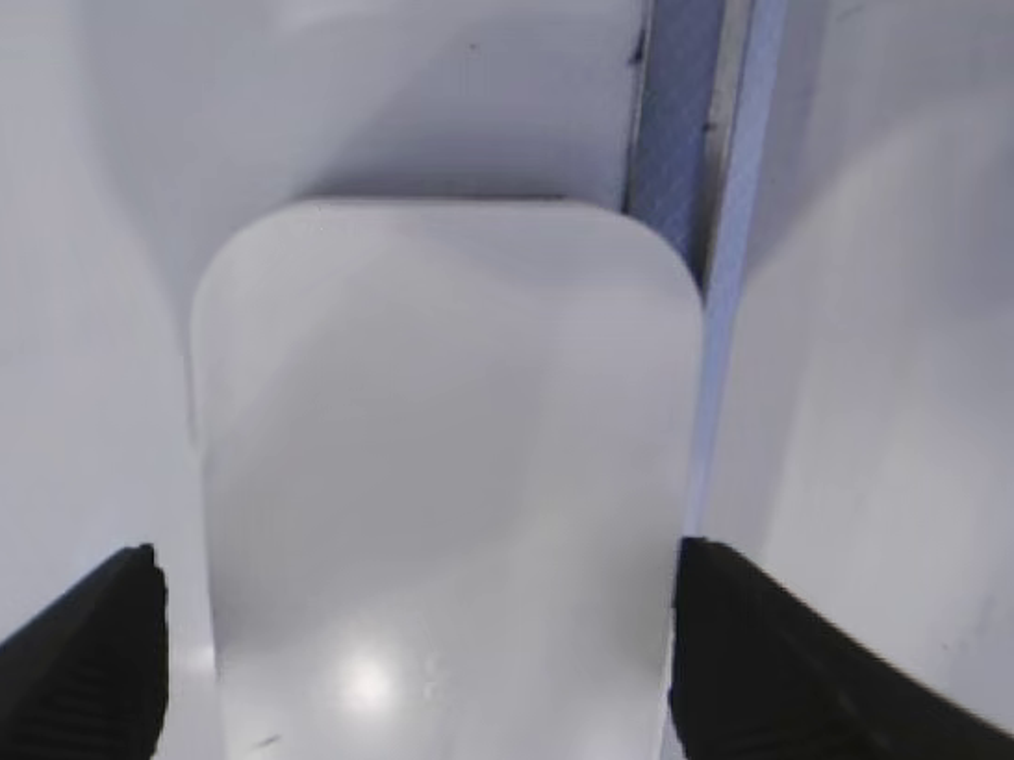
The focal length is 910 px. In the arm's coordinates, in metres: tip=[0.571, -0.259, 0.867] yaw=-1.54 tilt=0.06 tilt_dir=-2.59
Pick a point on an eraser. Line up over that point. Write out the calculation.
Eraser: at (440, 410)
Spot straight below the gripper: (414, 576)
Offset right in the image ≈ 0.004 m
Offset up in the image ≈ 0.024 m
Image right, in the arm's axes = (cos(yaw), sin(yaw)) = (cos(-1.54), sin(-1.54)) = (0.031, -1.000)
Image up, in the arm's axes = (-sin(yaw), cos(yaw)) = (1.000, 0.031)
Move = offset right · image right + offset up · image up = 0.004 · (0.031, -1.000) + 0.024 · (1.000, 0.031) = (0.024, -0.003) m
Target = tip + move = (0.571, -0.259) + (0.024, -0.003) = (0.595, -0.262) m
Distance to move = √(0.024² + (-0.003)²) = 0.024 m
Already lined up (within 0.02 m)? 0.024 ≥ 0.02, so no
